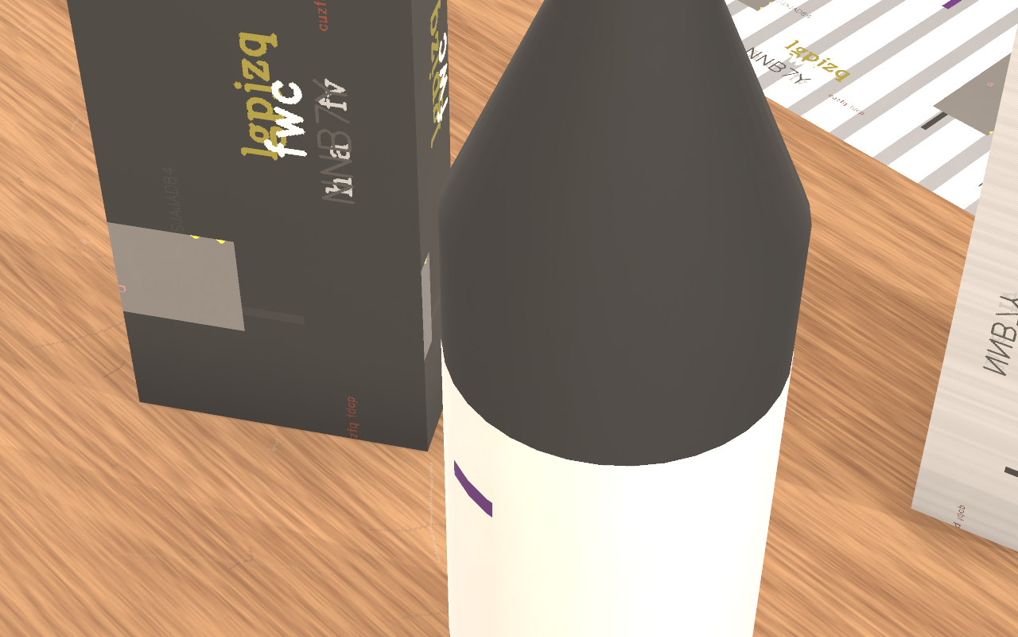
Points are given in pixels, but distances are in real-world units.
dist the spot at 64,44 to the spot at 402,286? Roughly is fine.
268 mm
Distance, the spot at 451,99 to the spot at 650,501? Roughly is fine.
356 mm
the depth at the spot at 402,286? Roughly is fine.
551 mm
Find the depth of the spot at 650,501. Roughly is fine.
398 mm
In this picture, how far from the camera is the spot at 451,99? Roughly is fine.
730 mm
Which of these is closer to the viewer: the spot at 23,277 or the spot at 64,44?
the spot at 23,277
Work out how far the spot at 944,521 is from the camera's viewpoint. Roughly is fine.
576 mm
